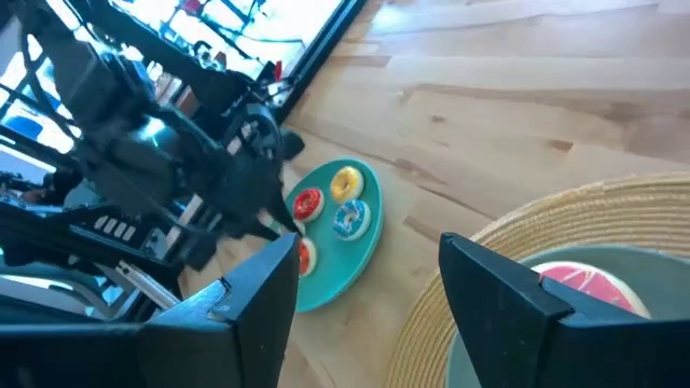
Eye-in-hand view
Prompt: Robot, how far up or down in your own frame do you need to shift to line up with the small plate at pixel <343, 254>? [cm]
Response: 15.2 centimeters down

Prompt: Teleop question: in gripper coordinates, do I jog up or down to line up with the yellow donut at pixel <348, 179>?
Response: down

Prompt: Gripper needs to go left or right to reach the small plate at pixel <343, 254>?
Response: left

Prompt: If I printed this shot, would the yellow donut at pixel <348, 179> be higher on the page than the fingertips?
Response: yes

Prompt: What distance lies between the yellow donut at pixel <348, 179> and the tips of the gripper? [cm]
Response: 32.6 centimeters

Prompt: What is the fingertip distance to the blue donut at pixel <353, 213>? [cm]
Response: 29.2 centimeters

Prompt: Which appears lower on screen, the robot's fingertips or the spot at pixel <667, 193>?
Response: the robot's fingertips

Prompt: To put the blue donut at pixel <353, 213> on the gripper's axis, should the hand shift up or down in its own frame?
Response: down

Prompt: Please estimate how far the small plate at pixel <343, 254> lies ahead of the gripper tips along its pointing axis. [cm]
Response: 25.5 centimeters

